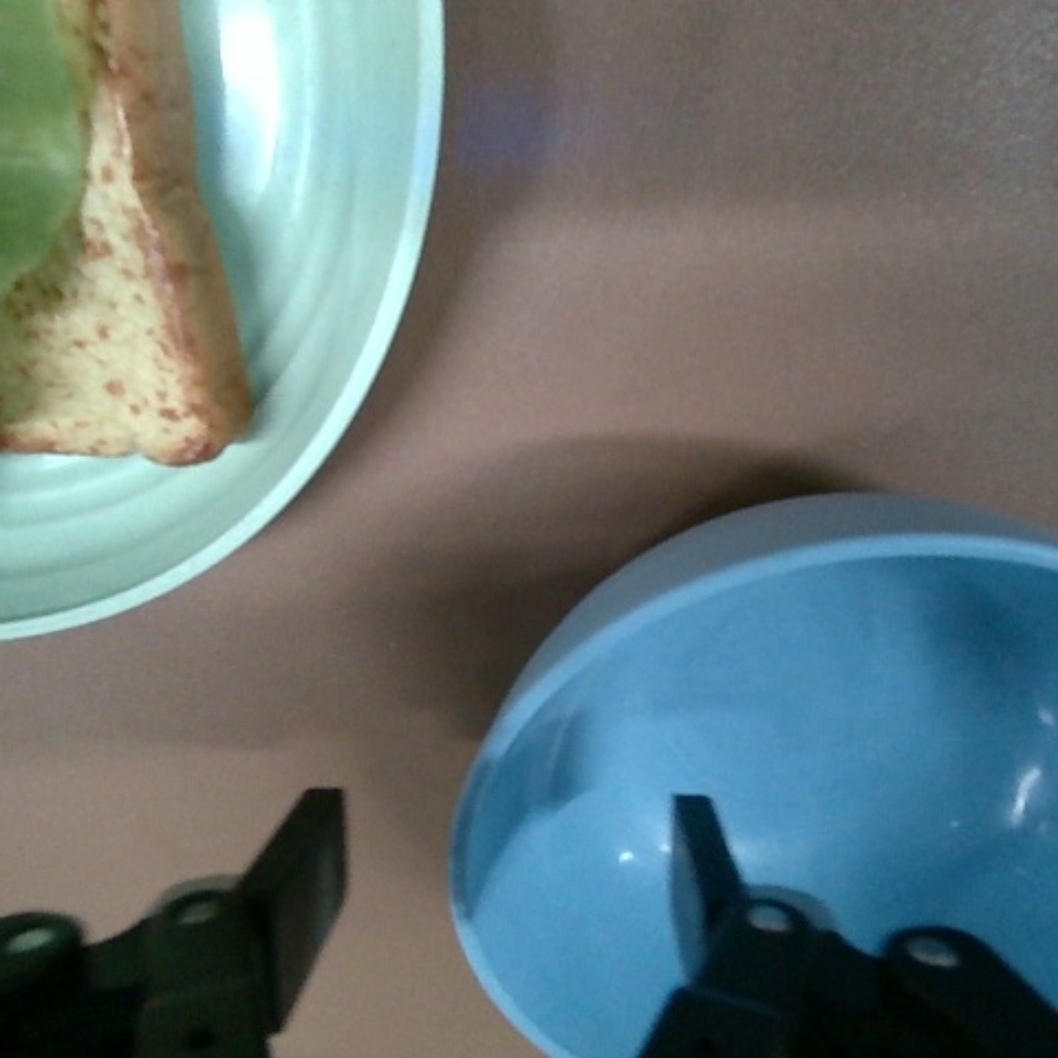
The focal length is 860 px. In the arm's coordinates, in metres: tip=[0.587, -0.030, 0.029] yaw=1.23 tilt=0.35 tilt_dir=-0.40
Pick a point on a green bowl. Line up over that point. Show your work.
Green bowl: pixel (316, 93)
Going straight down, the gripper lands at: (506, 861)
Gap right in the picture ≈ -0.024 m
Gap up in the picture ≈ 0.134 m
Picture right, in the arm's axes = (cos(yaw), sin(yaw)) = (cos(1.23), sin(1.23)) = (0.334, 0.942)
Picture up, in the arm's axes = (-sin(yaw), cos(yaw)) = (-0.942, 0.334)
Move = gap right * picture right + gap up * picture up = -0.024 * (0.334, 0.942) + 0.134 * (-0.942, 0.334) = (-0.134, 0.022) m
Target = tip + move = (0.587, -0.030) + (-0.134, 0.022) = (0.453, -0.008) m
Distance to move = sqrt((-0.134)^2 + 0.022^2) = 0.136 m
Lined up already (within 0.02 m)? 0.136 >= 0.02, so no
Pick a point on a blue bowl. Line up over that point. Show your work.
Blue bowl: pixel (942, 717)
Going straight down, the gripper lands at: (506, 861)
Gap right in the picture ≈ 0.092 m
Gap up in the picture ≈ 0.013 m
Picture right, in the arm's axes = (cos(yaw), sin(yaw)) = (cos(1.23), sin(1.23)) = (0.334, 0.942)
Picture up, in the arm's axes = (-sin(yaw), cos(yaw)) = (-0.942, 0.334)
Move = gap right * picture right + gap up * picture up = 0.092 * (0.334, 0.942) + 0.013 * (-0.942, 0.334) = (0.018, 0.091) m
Target = tip + move = (0.587, -0.030) + (0.018, 0.091) = (0.605, 0.061) m
Distance to move = sqrt(0.018^2 + 0.091^2) = 0.093 m
Lined up already (within 0.02 m)? 0.093 >= 0.02, so no
